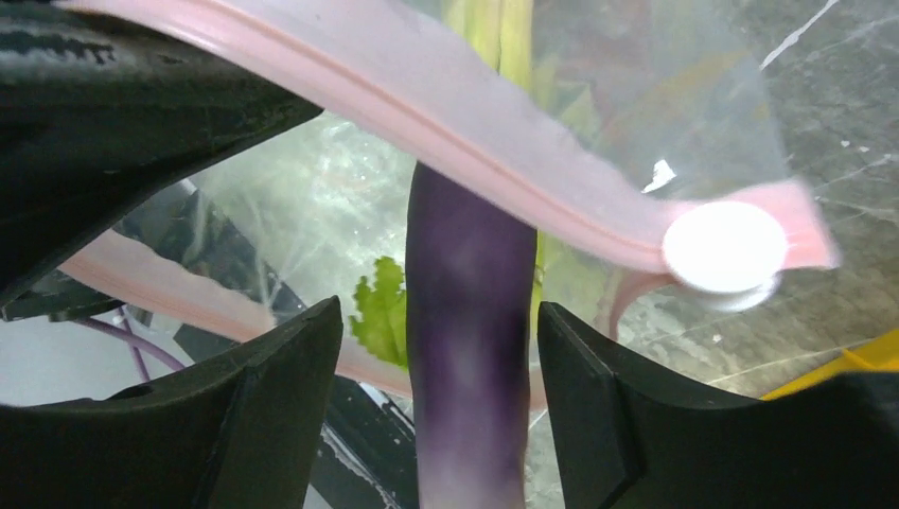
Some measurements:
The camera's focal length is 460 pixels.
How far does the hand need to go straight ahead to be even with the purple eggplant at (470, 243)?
1.0 centimeters
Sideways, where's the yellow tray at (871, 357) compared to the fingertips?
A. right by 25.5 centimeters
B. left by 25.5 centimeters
A
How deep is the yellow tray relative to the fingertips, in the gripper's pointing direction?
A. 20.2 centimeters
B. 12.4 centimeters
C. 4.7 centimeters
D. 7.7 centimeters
C
